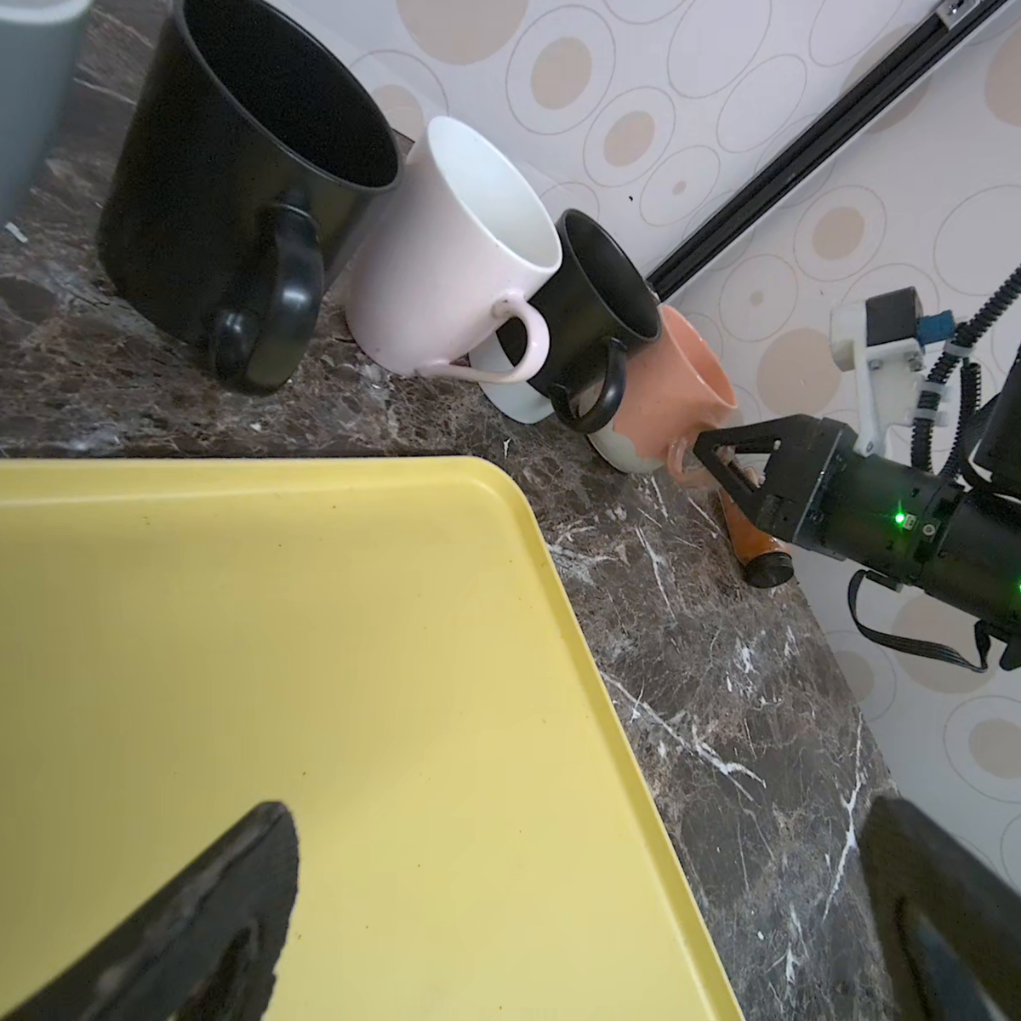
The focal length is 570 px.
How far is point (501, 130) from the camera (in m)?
0.53
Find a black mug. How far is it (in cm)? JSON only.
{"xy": [256, 179], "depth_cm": 18.8}
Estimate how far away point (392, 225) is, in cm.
25.9
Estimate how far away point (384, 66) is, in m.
0.44
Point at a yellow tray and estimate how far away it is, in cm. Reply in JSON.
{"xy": [80, 653], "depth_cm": 16.4}
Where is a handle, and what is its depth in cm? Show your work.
Location: (261, 324)
Edge pixels: (230, 383), (316, 227)
Size in the image = √((316 - 230)² + (383 - 227)²) = 178 px
True size ≈ 6.0 cm
Depth = focal length × true size / size in the image = 570 × 6.0 / 178 = 19.2 cm
